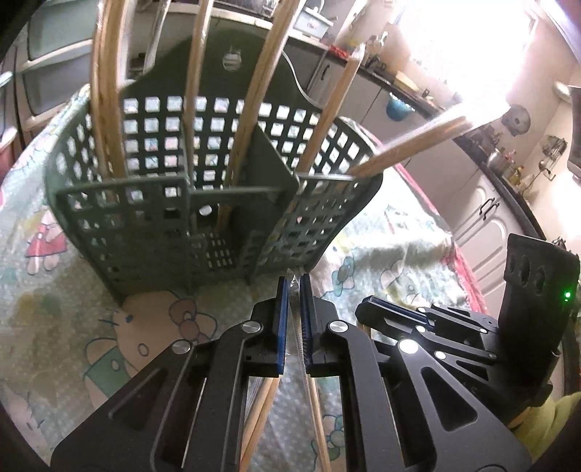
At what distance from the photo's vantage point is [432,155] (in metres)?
1.158

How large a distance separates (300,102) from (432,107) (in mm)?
1625

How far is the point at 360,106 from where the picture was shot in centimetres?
122.4

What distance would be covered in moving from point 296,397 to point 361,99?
150.1cm

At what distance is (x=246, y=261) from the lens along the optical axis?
15.0 cm

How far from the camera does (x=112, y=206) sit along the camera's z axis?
68mm

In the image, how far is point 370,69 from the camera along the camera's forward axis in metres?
1.148

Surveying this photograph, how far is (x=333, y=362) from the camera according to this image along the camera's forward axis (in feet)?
0.211

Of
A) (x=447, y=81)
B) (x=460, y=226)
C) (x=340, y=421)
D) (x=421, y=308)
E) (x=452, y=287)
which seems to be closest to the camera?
(x=340, y=421)

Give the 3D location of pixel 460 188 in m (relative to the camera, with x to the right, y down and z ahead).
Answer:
(1.139, -0.290, 1.152)

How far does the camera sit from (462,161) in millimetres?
1062

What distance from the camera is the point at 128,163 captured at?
0.374 feet

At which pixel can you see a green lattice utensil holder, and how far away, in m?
(189, 203), 0.085 m

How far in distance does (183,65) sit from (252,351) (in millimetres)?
143

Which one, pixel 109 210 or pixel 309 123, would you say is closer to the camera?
pixel 109 210

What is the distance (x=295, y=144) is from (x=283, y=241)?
7.9 centimetres

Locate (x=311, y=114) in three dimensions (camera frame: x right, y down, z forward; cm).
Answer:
(1.6, -8.9, 15.2)

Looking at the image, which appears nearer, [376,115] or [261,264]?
[261,264]
